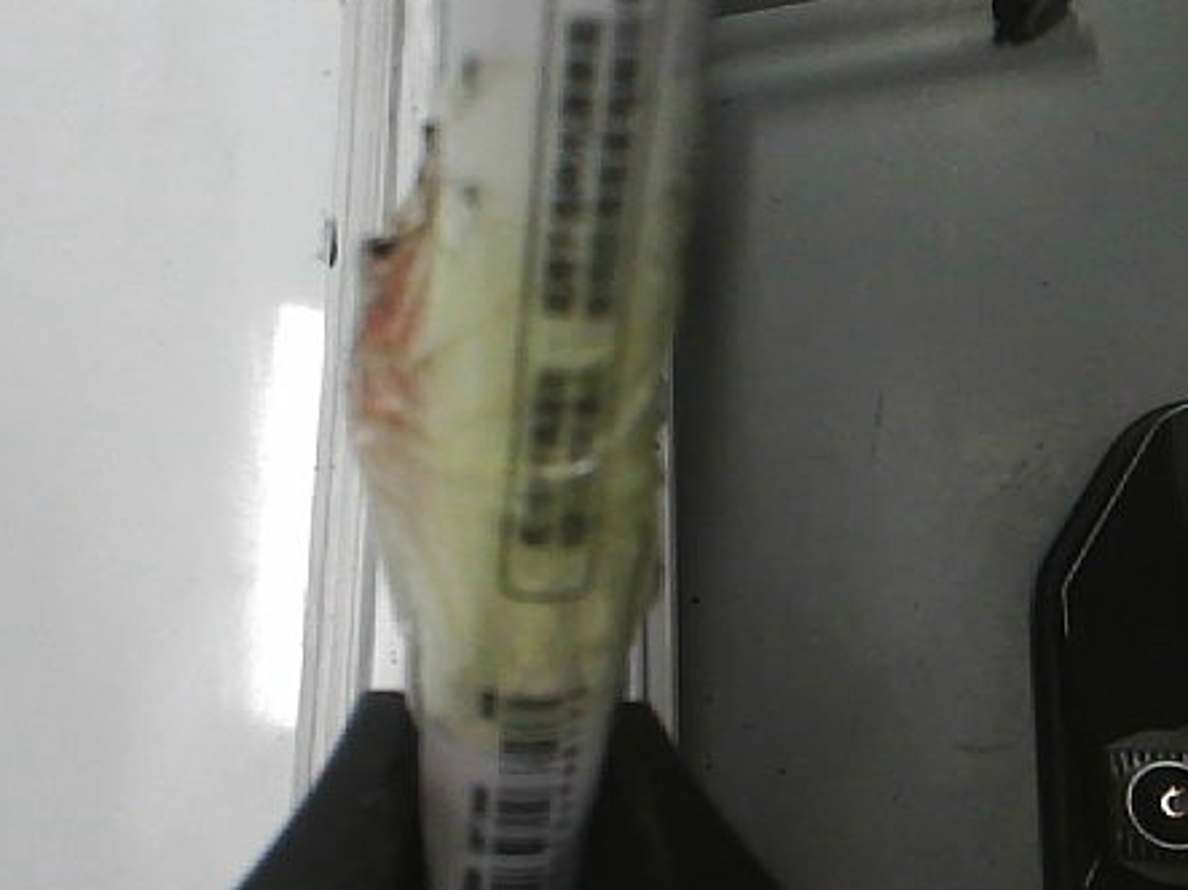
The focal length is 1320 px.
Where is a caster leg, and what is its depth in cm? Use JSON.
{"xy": [1028, 1], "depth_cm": 111.6}
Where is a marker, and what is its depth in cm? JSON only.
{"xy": [551, 365], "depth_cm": 7.6}
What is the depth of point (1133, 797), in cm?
82.0
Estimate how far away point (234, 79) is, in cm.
25.0
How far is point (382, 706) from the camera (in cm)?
10.9
